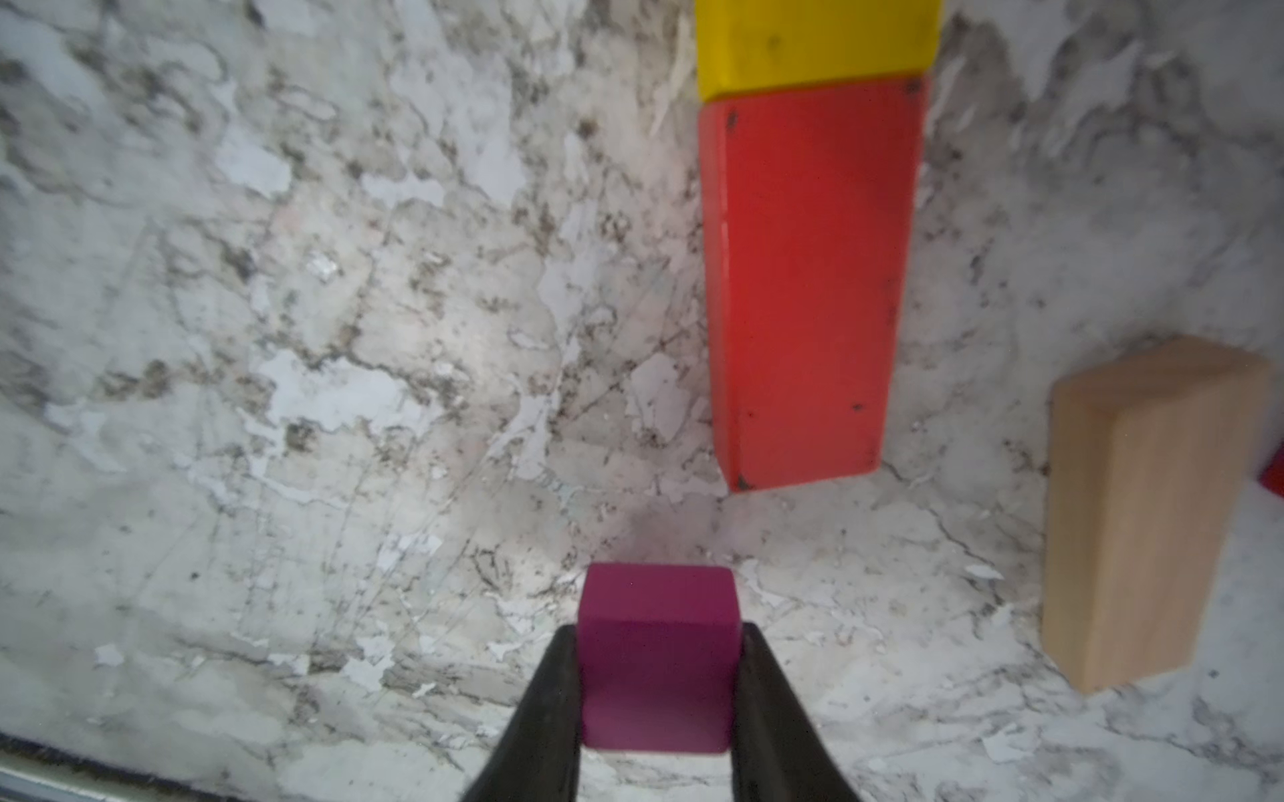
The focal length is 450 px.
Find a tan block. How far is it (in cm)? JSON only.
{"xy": [1157, 419], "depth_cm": 8.6}
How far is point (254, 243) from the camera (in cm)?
7.5
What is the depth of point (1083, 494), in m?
0.100
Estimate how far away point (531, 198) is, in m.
0.075
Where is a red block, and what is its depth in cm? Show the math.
Location: (809, 157)
Opposite edges: (812, 89), (828, 477)
Size in pixels = √((828 - 812)² + (477 - 89)²) = 388 px
Actual size ≈ 5.9 cm
Distance from the camera = focal length · actual size / size in pixels = 450 · 5.9 / 388 = 6.8 cm
